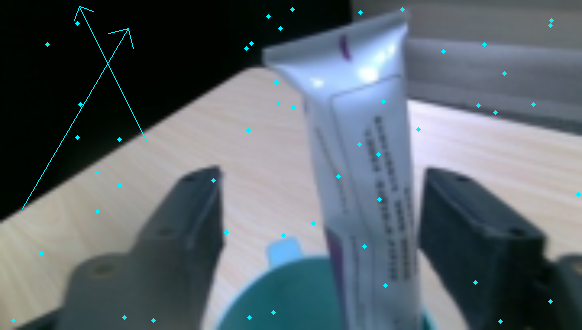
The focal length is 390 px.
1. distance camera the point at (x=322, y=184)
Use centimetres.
8.6
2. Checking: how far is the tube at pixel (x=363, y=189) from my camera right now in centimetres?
8.1
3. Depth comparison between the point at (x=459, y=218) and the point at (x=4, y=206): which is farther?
point at (x=4, y=206)
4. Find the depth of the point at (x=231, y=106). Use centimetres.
51.7
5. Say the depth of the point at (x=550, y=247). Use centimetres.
25.3
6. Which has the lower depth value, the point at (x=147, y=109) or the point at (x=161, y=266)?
point at (x=161, y=266)
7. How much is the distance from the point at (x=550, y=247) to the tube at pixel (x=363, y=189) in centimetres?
23.6
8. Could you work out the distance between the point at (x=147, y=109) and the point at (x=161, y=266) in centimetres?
85.2
